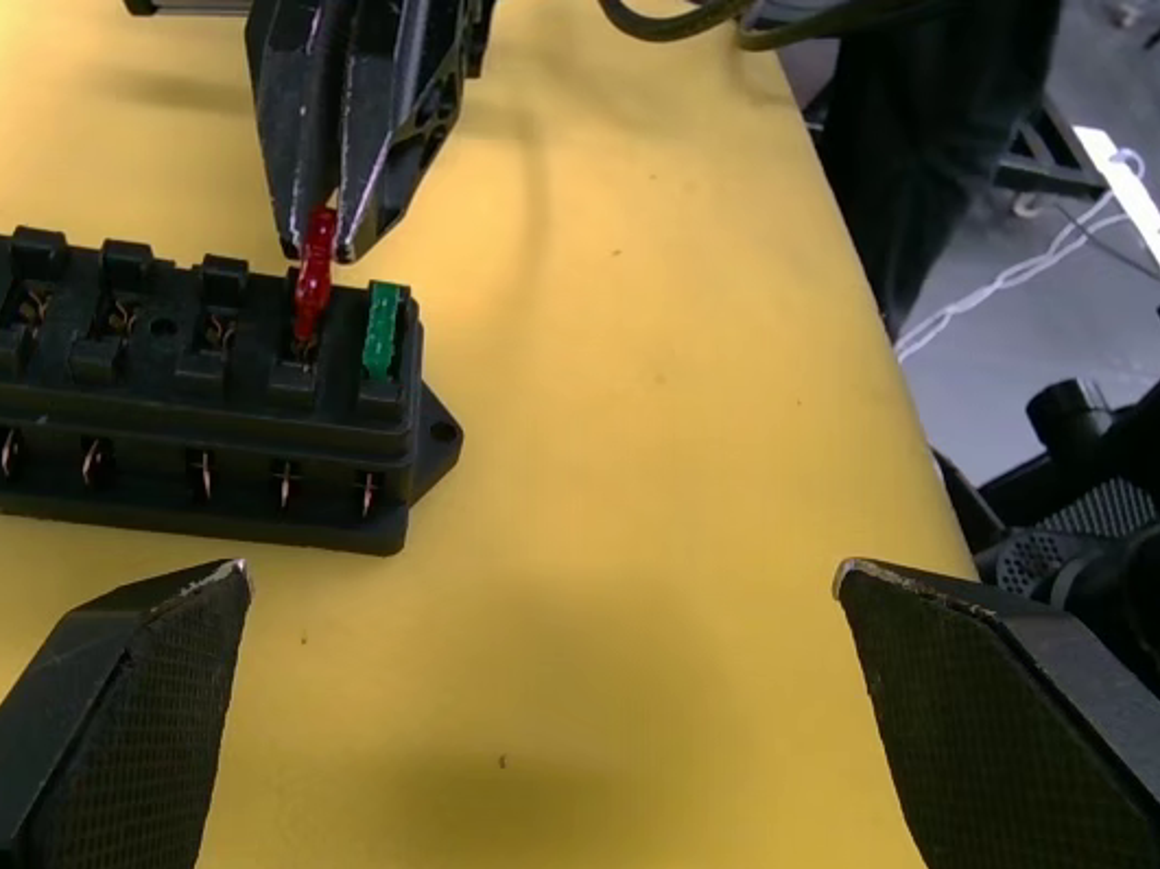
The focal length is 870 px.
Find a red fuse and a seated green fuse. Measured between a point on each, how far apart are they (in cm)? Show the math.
Red fuse: at (313, 258), depth: about 14.1 cm
Seated green fuse: at (387, 330), depth: about 15.0 cm
Gap across the image: about 1.5 cm
Depth gap = 15.0 - 14.1 = 0.9 cm
Straight-line distance = sqrt(gap across the image^2 + depth gap^2) = sqrt(1.5^2 + 0.9^2) = 1.7 cm
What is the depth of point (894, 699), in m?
0.092
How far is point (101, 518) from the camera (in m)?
0.162
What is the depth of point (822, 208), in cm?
29.0
